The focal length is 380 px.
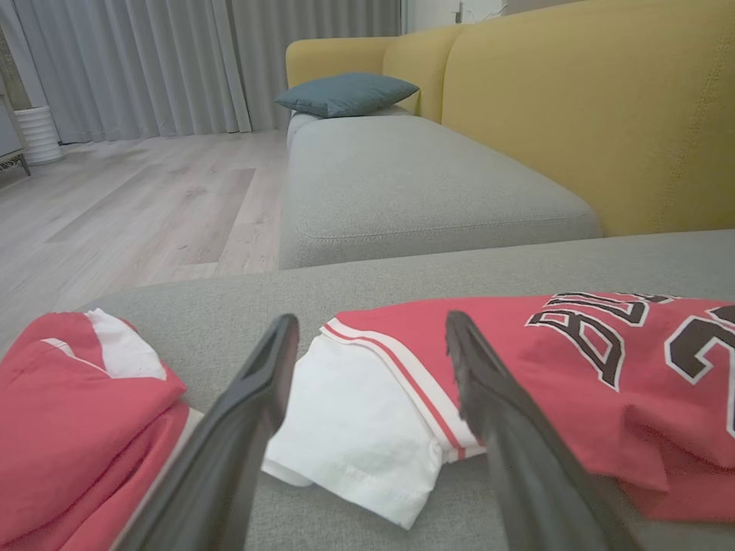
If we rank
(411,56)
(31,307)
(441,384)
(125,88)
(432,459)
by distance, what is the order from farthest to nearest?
(125,88) → (411,56) → (31,307) → (441,384) → (432,459)

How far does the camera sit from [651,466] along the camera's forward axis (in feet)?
0.508

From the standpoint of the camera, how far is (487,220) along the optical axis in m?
0.612

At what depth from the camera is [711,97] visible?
51.3cm

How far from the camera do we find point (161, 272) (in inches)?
46.78

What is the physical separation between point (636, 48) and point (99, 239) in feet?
5.653

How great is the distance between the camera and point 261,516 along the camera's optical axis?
0.585 ft

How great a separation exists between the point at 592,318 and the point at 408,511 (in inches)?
5.68

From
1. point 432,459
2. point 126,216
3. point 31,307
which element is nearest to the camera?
point 432,459

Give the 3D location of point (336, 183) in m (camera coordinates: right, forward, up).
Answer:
(-0.059, 0.726, 0.177)

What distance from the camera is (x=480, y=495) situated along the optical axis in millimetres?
185

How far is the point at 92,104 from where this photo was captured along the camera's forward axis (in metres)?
3.183

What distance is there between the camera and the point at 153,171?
7.649ft

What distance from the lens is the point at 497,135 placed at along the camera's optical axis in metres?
1.080

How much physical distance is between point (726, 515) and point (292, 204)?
686mm

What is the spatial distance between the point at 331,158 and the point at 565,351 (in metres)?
0.789

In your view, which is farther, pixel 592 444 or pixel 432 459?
pixel 432 459

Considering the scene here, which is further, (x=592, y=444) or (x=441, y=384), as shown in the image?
(x=441, y=384)

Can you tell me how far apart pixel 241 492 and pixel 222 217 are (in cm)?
167.0

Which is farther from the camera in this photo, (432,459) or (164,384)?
(164,384)

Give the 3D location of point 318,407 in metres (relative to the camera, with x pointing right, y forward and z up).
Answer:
(-0.030, 0.229, -0.082)

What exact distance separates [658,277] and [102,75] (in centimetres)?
407.0

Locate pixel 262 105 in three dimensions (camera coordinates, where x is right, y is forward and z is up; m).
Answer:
(-0.941, 3.417, 1.529)
